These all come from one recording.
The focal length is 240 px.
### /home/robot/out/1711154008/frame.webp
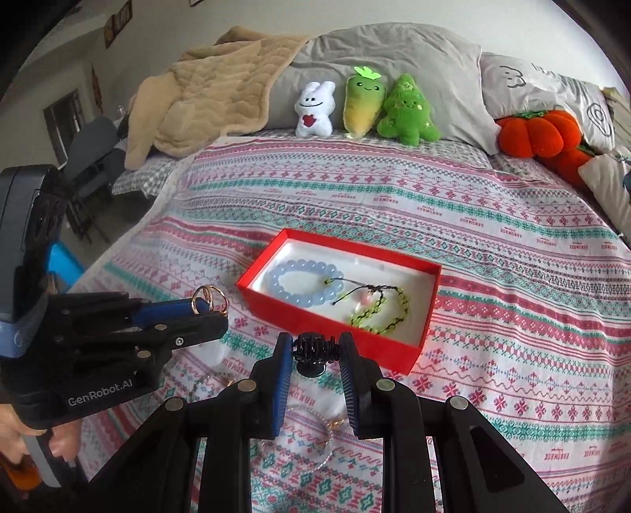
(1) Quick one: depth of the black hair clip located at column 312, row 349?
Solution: 11 centimetres
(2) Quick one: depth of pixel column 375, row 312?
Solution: 21 centimetres
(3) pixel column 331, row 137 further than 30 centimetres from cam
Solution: yes
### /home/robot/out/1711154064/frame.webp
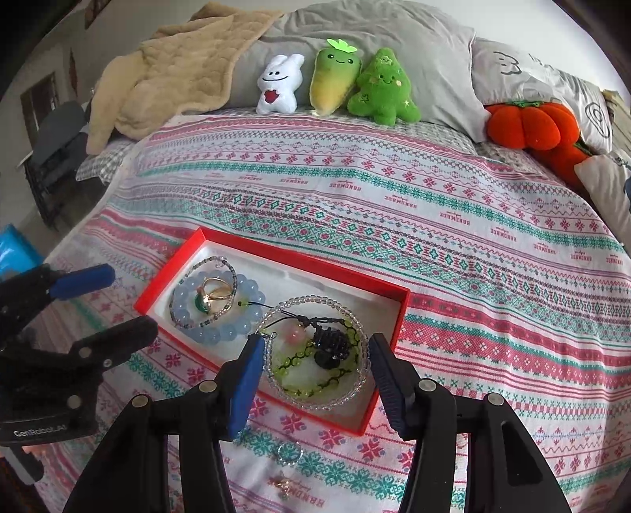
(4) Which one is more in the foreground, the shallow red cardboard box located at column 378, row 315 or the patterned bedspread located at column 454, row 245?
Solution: the shallow red cardboard box
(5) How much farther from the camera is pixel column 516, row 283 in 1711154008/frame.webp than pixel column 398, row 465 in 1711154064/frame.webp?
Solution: 11 centimetres
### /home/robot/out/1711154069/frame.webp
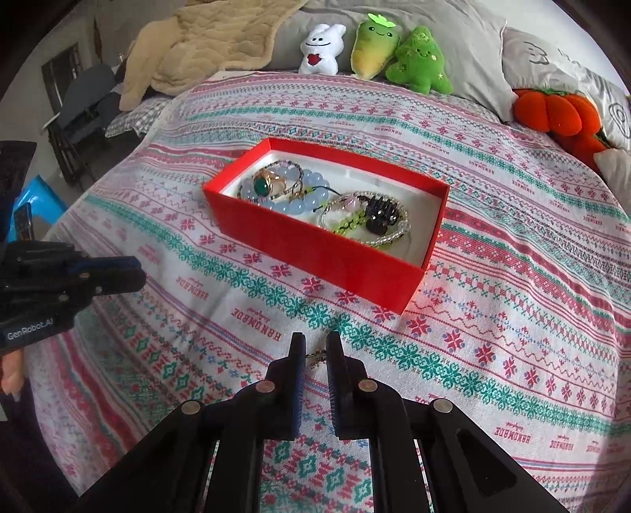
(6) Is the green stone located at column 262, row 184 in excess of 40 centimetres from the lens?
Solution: no
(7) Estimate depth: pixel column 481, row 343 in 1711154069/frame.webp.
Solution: 14 centimetres
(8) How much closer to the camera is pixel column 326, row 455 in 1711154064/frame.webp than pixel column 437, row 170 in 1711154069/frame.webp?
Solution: 12 centimetres
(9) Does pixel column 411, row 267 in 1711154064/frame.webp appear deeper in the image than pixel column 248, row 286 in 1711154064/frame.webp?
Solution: yes
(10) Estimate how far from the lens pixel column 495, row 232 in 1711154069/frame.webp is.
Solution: 19 centimetres
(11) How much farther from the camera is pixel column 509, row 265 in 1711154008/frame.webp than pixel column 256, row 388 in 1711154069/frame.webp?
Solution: 18 centimetres
